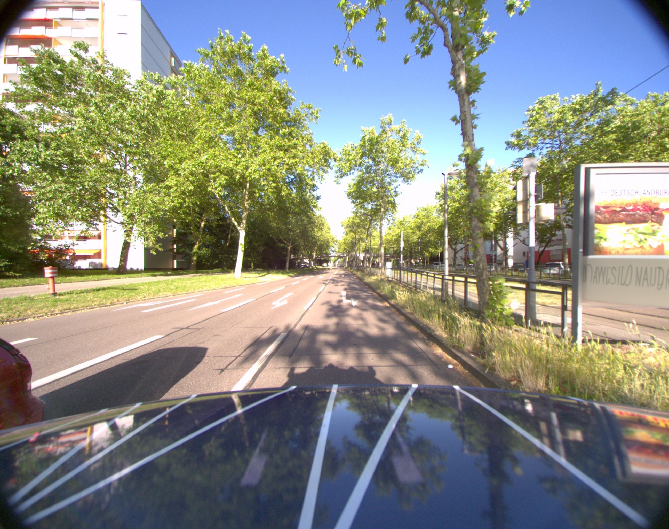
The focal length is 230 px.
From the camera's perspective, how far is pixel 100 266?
3385 centimetres

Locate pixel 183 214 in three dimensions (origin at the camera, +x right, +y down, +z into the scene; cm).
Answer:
(-1615, -556, 2498)

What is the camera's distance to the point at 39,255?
14.8 m

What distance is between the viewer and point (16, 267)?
1419cm

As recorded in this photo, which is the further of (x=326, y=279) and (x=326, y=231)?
(x=326, y=231)

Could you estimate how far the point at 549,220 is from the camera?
5.31 metres

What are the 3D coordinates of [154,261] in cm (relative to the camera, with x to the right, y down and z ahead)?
(-2857, -82, 3695)

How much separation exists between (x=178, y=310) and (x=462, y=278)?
2340 cm

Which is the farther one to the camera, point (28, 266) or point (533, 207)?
point (28, 266)

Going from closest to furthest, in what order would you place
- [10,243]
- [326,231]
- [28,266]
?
[10,243], [28,266], [326,231]

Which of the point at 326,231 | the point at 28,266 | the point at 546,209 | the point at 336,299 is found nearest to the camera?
the point at 546,209

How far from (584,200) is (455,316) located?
12.1 ft

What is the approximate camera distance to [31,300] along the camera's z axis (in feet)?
30.9

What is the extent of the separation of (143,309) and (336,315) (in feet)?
27.2

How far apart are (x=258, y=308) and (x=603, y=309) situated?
31.3 feet

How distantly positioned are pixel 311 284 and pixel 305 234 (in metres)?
27.6

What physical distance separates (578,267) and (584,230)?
0.50 m

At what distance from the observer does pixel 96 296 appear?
1089cm

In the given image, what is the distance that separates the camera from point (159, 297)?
12.4 metres

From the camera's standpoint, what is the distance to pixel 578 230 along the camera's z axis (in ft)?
10.6

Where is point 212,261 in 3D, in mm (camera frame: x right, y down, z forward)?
(-18927, -887, 36107)

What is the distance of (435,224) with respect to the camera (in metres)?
39.2

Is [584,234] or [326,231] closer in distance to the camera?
[584,234]
